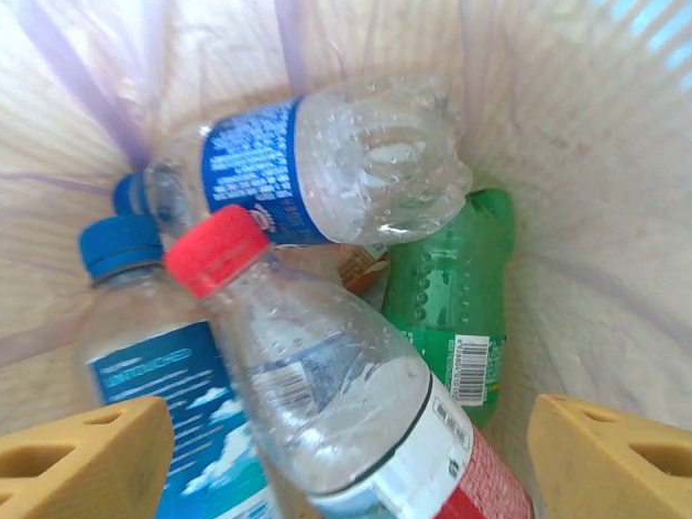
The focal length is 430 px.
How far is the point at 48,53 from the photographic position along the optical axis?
0.439ft

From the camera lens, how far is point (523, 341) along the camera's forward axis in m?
0.207

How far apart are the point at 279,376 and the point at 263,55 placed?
0.365 feet

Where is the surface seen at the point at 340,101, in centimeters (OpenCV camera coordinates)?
(-0.2, -5.4, 14.7)

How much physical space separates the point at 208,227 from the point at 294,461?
0.265ft

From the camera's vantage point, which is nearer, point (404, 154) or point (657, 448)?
point (657, 448)

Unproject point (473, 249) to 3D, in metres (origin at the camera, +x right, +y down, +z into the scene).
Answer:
(0.059, -0.005, 0.201)

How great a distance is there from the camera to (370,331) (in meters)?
0.147

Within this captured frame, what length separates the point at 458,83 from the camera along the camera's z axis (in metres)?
0.154

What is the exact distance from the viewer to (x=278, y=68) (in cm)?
16.1

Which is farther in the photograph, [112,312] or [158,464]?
[112,312]

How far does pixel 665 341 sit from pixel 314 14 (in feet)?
0.451

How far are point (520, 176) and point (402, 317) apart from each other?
3.23 inches

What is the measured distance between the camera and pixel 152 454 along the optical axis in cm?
8.6

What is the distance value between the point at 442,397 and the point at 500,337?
6.7 centimetres

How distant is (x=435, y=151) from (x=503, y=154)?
2.23 inches

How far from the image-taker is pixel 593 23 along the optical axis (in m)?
0.108

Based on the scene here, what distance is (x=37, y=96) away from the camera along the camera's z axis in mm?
145

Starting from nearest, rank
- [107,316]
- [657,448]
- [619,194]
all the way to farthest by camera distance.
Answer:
1. [657,448]
2. [619,194]
3. [107,316]

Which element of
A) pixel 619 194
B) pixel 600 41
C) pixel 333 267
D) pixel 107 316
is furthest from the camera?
pixel 333 267

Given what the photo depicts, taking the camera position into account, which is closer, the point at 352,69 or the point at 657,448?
the point at 657,448

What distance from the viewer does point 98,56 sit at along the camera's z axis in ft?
0.465

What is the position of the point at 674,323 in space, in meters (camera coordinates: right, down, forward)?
(0.086, 0.017, 0.111)
